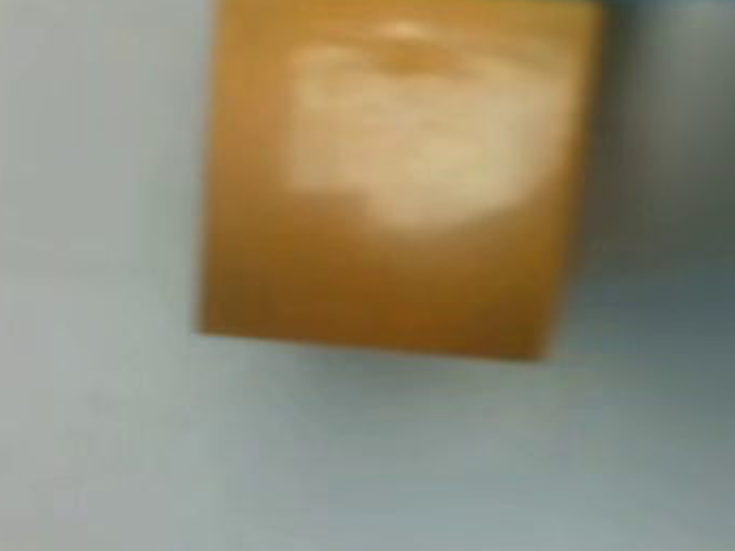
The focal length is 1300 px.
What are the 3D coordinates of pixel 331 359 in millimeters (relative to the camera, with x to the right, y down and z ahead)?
(-5, 12, 181)

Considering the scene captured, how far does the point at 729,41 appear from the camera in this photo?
0.160 meters

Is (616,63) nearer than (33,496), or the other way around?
(616,63)

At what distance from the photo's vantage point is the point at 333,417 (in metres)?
0.183

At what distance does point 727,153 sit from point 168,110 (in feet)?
0.244

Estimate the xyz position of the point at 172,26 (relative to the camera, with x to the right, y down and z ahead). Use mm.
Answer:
(-26, -33, 176)

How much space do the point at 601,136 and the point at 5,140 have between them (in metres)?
0.082

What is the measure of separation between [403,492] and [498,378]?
0.022 meters

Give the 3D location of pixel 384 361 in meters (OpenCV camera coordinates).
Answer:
(0.002, 0.012, 0.179)

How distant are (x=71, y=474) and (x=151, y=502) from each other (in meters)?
0.012

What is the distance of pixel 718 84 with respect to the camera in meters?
0.161

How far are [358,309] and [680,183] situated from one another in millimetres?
51

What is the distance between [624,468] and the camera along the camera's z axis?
0.574 ft

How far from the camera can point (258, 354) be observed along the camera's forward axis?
0.183 m

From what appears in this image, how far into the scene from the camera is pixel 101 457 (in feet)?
0.632

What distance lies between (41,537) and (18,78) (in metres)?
0.067

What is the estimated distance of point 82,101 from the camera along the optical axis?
0.593 feet

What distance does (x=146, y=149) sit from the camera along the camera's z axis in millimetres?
180

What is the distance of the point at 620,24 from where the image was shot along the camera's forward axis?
0.535 ft
